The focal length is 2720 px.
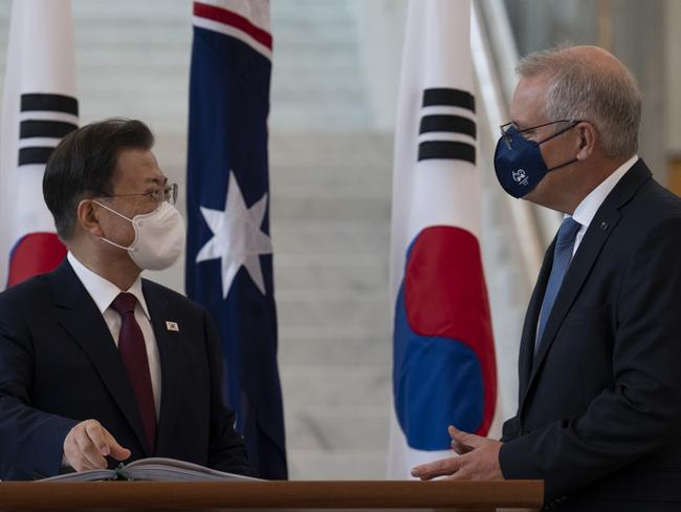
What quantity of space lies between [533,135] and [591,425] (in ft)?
2.92

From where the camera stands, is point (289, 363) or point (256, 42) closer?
point (256, 42)

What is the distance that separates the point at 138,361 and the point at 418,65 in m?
2.90

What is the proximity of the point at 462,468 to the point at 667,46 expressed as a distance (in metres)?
12.5

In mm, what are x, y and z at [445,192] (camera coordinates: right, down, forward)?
(322, -194, 8326)

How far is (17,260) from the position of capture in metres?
8.12

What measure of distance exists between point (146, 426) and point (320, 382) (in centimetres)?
557

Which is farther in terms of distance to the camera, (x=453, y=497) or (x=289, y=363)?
(x=289, y=363)

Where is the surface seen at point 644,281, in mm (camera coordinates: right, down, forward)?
(562, 47, 5031)

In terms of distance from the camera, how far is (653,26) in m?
14.5

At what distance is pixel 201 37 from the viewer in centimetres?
848

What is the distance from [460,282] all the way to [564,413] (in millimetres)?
3087

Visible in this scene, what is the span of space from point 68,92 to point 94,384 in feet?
8.72

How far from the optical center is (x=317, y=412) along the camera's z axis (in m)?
11.1

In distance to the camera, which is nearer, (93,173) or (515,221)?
(93,173)

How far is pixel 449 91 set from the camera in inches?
332

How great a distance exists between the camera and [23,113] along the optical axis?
8.24m

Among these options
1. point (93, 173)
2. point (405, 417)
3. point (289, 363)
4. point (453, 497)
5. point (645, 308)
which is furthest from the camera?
point (289, 363)

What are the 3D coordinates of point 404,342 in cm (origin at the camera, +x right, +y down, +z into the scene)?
(20, 26, 833)

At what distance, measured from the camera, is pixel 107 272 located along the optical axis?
242 inches

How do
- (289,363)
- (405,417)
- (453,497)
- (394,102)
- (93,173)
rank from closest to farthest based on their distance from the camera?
(453,497), (93,173), (405,417), (289,363), (394,102)

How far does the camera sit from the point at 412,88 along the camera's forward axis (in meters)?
8.64

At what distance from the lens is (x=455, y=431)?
5.38m
